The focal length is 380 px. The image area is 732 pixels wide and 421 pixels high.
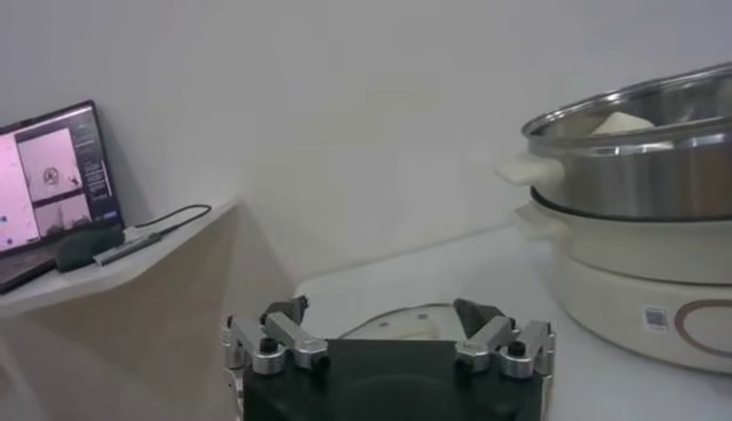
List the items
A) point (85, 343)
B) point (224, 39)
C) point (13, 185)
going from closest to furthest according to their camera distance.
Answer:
point (224, 39) → point (13, 185) → point (85, 343)

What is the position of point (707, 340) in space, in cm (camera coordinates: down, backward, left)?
(10.2, -29.8, -27.1)

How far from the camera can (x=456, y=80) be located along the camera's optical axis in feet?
2.131

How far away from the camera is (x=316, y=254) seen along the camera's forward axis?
0.755 m

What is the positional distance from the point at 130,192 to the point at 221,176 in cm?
19.2

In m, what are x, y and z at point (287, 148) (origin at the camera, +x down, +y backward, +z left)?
(-0.119, -0.701, 0.149)

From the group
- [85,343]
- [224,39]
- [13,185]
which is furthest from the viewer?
[85,343]

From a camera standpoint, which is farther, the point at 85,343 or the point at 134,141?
the point at 85,343

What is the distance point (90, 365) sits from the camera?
86.1 cm

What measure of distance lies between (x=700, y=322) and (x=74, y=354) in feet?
3.666

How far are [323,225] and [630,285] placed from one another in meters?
0.521

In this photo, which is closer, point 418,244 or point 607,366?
point 607,366

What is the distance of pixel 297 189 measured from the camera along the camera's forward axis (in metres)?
0.720

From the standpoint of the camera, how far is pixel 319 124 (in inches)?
26.97

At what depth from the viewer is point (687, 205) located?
26.9 centimetres

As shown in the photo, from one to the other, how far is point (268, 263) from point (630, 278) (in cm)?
62.0

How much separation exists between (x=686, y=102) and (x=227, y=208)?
685mm

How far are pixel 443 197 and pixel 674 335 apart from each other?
43.1 centimetres

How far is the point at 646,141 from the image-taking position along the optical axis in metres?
0.272

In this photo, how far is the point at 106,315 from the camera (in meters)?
0.821

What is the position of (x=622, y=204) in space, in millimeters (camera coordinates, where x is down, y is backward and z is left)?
(-6, -302, -206)

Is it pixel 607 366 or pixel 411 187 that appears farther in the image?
pixel 411 187

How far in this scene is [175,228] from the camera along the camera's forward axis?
53.5 cm
